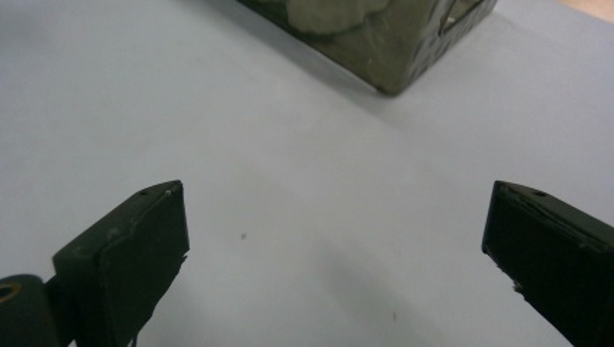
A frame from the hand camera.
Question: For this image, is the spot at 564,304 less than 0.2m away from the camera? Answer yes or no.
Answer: Yes.

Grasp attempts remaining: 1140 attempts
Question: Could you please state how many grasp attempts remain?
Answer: There are 1140 grasp attempts remaining.

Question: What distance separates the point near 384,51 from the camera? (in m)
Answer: 0.185m.

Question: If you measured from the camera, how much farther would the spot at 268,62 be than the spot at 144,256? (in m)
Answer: 0.158m.

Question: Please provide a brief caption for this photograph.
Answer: Open gripper above a pale surface

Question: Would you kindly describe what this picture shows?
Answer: Two dark gripper fingers are held apart over a smooth, pale grey surface, with part of an olive-coloured, box-like object visible at the top edge.

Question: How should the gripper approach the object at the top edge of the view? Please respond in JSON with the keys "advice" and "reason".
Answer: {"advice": "Reposition the camera to see the whole object before attempting a gentle grasp.", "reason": "The object is cut off by the edge of the image, so its full shape cannot be seen."}

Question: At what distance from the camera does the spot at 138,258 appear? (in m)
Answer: 0.068m.

